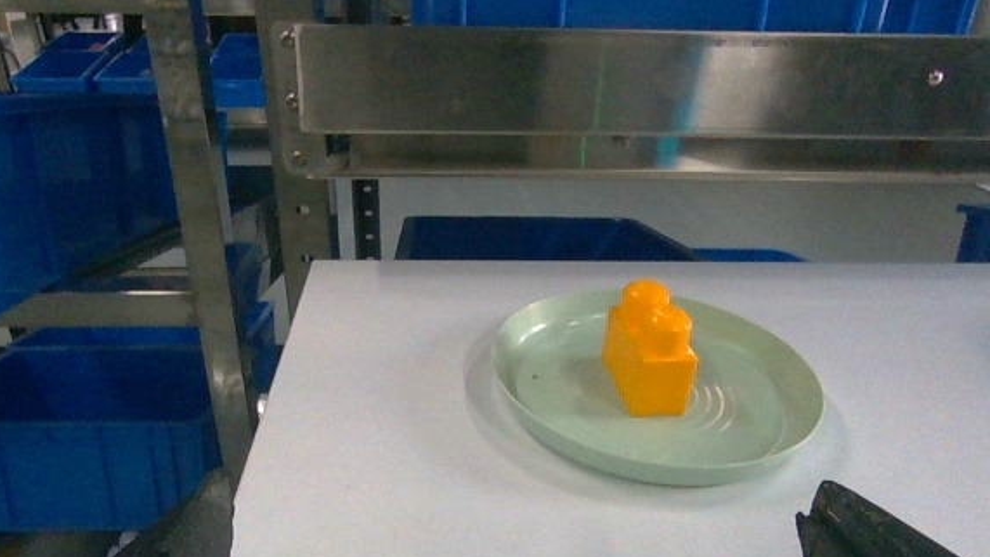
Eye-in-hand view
[INFO] gripper tip distance to the orange-yellow block at x=649, y=358: 28.1 cm.
[INFO] jaw tip to the green plate at x=756, y=405 distance: 33.1 cm.
